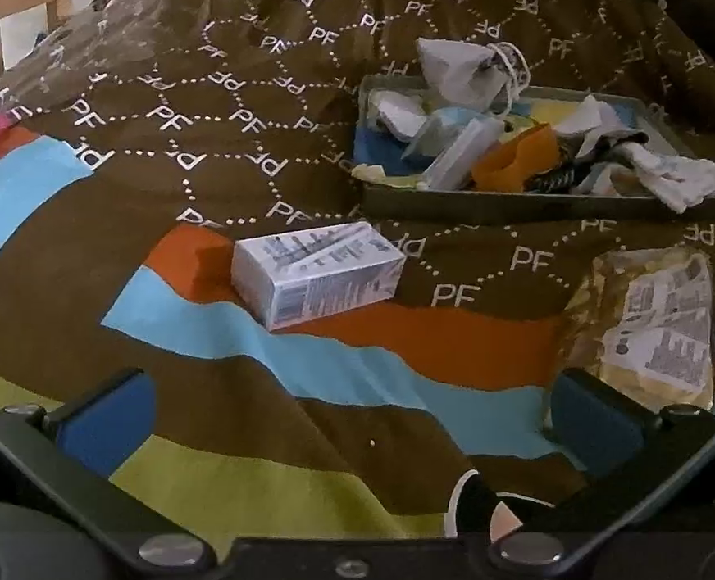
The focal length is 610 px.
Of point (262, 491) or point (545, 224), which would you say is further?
point (545, 224)

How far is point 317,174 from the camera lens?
21.47 inches

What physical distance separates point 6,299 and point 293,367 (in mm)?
167

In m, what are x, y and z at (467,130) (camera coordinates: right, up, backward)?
(0.102, 0.145, -0.546)

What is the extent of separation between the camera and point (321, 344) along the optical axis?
37.9 cm

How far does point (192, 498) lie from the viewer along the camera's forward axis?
9.61 inches

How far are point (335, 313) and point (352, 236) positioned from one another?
5.9 cm

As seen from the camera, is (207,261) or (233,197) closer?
(207,261)

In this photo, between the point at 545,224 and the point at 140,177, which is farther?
the point at 545,224

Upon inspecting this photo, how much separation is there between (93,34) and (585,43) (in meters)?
0.614

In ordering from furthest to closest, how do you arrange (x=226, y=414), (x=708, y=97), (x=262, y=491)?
(x=708, y=97) → (x=226, y=414) → (x=262, y=491)

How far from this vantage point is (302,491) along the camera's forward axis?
10.15 inches

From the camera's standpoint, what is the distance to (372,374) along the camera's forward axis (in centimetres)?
36.1

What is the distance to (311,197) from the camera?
522 mm

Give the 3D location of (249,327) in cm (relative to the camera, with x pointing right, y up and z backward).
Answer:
(-6.4, -2.3, -36.6)

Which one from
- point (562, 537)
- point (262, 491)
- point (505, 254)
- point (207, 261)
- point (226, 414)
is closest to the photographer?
point (562, 537)

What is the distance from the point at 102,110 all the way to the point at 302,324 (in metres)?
0.261

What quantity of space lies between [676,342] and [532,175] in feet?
0.870

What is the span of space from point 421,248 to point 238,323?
0.182m

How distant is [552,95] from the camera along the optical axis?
713 mm

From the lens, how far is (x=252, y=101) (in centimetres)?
58.7

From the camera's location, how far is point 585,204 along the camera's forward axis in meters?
0.507

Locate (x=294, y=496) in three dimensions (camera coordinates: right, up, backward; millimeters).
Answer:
(-27, -90, -256)
